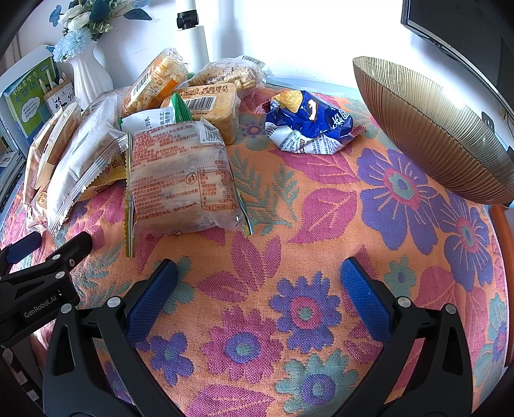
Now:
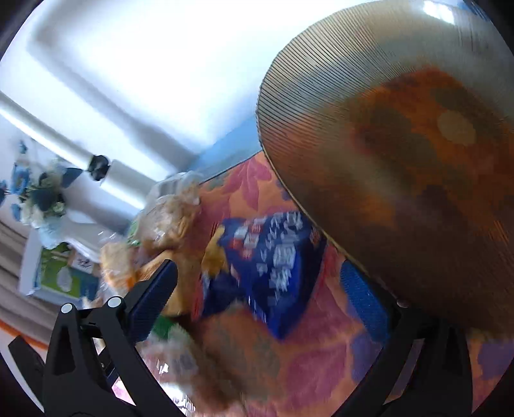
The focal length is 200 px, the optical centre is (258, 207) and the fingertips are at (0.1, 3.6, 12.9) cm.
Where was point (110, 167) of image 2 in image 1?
[198, 27]
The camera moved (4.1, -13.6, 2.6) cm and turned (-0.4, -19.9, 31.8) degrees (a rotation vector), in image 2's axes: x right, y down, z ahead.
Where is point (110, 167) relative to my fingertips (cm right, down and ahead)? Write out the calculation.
Match in image 1: (198, 27)
Lens distortion: too large to triangulate
Depth ~ 18.5 cm
Right of the camera ~ -17.5 cm
Down from the camera ~ -4.7 cm
Offset = (right, down, depth) - fingertips = (-17.5, -4.7, 18.5) - (0.1, 3.6, 12.9) = (-17.6, -8.3, 5.6) cm
Would closing now pinch that exact spot? no
